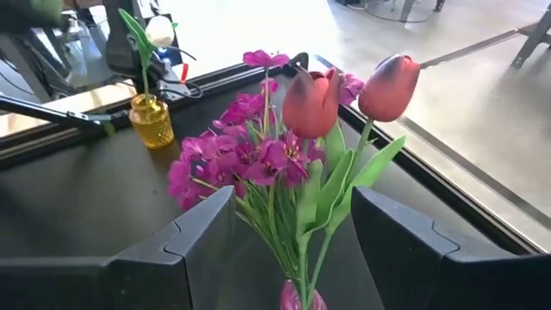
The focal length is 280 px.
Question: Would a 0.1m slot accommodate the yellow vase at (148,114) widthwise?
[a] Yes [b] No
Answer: [a]

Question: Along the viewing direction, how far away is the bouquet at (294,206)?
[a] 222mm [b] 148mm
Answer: [a]

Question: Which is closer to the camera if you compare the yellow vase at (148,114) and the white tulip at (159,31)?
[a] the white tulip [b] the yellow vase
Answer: [a]

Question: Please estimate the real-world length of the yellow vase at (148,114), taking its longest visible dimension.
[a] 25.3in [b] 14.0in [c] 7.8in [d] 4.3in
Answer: [d]

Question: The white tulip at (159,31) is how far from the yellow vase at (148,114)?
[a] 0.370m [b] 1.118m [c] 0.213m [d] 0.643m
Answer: [c]

